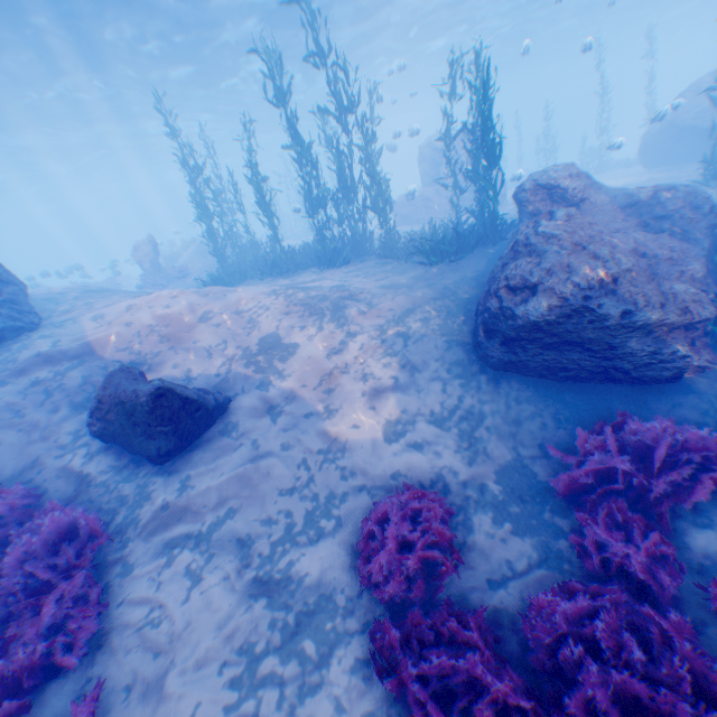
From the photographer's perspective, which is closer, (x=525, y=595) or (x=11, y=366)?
(x=525, y=595)

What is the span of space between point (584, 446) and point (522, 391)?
159 cm

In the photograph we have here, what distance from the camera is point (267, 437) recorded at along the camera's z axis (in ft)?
20.6

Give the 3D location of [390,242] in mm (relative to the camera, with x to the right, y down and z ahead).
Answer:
(1087, -3947, 12203)

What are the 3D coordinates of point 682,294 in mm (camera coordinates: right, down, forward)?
(5096, -1012, 5633)

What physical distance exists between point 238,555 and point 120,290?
15.1 m

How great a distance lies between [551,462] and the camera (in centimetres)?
535

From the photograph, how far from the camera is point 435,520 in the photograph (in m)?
4.79

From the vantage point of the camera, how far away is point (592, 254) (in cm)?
601

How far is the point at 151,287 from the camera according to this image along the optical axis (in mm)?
20703

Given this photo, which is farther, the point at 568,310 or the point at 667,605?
the point at 568,310

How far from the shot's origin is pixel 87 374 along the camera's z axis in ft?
25.7

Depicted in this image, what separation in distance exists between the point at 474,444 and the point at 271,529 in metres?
3.37

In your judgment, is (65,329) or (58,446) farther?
(65,329)

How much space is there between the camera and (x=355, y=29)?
81.5ft

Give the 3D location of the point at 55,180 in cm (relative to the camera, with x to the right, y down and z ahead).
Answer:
(-3836, -2247, 4538)

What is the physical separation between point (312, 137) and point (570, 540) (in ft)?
214

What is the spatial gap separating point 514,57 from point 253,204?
34.7 m

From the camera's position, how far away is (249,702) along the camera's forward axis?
359 centimetres

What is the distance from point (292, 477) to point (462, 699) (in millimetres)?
3367

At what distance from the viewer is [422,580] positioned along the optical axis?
172 inches

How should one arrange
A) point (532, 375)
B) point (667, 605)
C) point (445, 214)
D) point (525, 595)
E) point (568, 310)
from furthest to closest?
point (445, 214)
point (532, 375)
point (568, 310)
point (525, 595)
point (667, 605)

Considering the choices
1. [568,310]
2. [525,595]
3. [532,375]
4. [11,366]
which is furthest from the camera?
[11,366]
